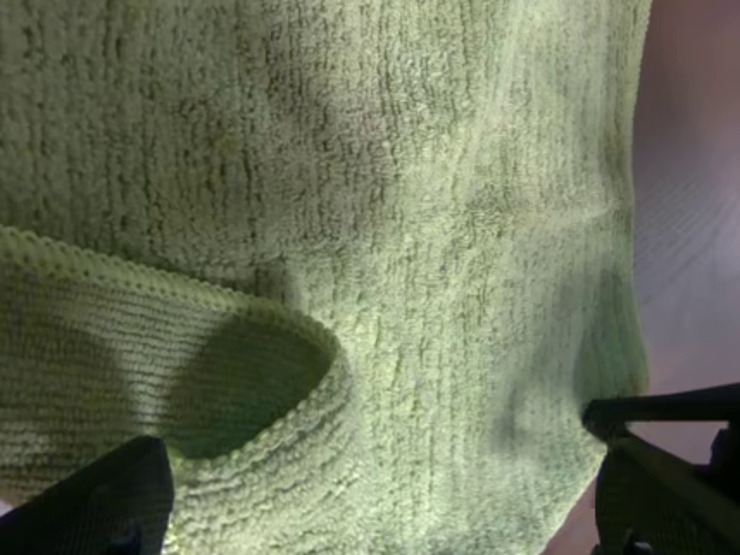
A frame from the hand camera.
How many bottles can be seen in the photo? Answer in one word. Zero
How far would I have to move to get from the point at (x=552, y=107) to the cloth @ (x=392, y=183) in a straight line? 9.6 centimetres.
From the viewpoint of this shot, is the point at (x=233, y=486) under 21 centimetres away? Yes.
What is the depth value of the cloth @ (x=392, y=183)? 15.9 centimetres.
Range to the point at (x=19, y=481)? 9.6 centimetres.
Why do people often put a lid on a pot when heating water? A lid keeps the heat in, so the water boils sooner.
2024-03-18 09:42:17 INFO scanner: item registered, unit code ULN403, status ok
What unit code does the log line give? ULN403
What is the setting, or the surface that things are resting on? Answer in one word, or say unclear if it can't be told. Unclear
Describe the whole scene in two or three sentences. A light green, ribbed cloth with a stitched edge fills most of the view, and part of it is folded over at the lower left. Dark gripper parts show at the bottom left and bottom right. A smooth brownish surface is visible along the right side.
